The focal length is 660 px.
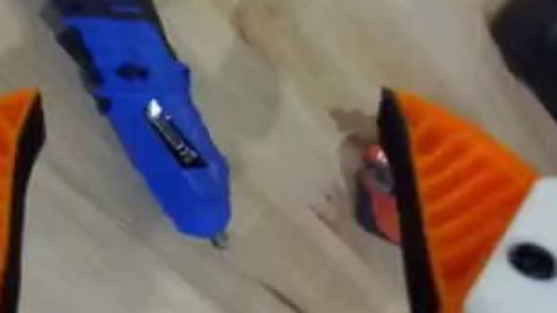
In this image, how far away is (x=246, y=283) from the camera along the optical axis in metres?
0.46

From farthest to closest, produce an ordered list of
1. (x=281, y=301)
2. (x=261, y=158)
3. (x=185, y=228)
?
(x=281, y=301)
(x=261, y=158)
(x=185, y=228)

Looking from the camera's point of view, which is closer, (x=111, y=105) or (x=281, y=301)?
(x=111, y=105)

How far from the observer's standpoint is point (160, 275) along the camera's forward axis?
43.2 cm

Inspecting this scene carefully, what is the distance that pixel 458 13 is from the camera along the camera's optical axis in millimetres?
473

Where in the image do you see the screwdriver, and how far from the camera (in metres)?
(123, 40), 0.336 metres

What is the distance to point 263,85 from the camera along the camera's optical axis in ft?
1.38

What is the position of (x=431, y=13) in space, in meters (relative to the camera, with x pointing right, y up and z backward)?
(0.105, 0.099, -0.462)

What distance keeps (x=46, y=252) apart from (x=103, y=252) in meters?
0.04

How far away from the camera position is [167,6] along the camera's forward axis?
377 millimetres

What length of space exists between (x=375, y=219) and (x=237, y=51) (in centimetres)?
15.2

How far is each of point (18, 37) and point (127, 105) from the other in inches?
2.84

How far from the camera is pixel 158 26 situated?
0.35 m

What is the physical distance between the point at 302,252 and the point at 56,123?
19.7cm

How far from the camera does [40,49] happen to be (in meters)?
0.35

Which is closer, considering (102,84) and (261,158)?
(102,84)

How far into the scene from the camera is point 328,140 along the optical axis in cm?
45.7

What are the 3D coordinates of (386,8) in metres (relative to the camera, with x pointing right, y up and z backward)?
(0.072, 0.100, -0.444)
